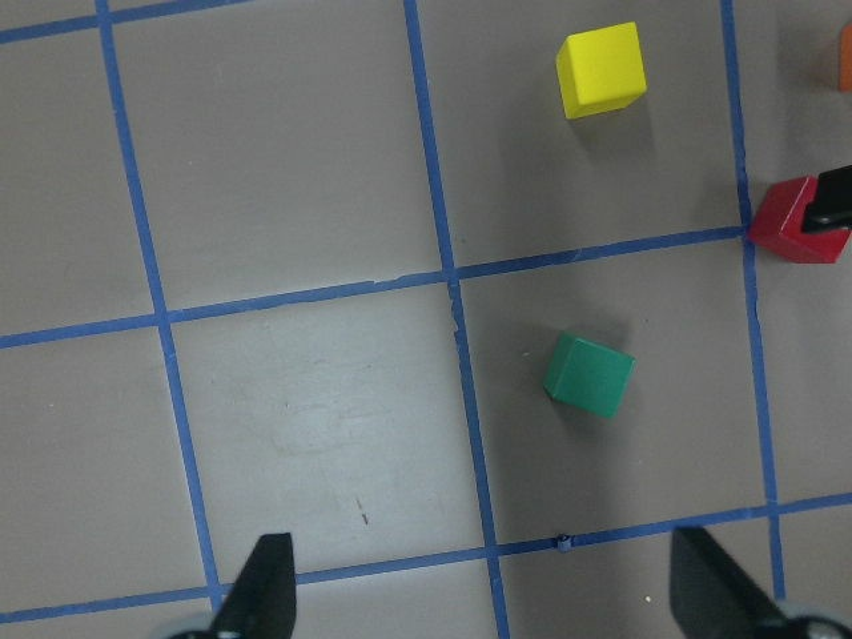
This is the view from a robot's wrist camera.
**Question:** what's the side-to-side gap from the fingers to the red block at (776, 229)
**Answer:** right: 24.5 centimeters

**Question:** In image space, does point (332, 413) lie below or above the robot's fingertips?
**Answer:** above

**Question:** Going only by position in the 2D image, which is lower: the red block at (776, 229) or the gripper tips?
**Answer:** the gripper tips

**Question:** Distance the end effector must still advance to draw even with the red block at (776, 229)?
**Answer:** ~30.7 centimeters

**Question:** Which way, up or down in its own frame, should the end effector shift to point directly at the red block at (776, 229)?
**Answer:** up

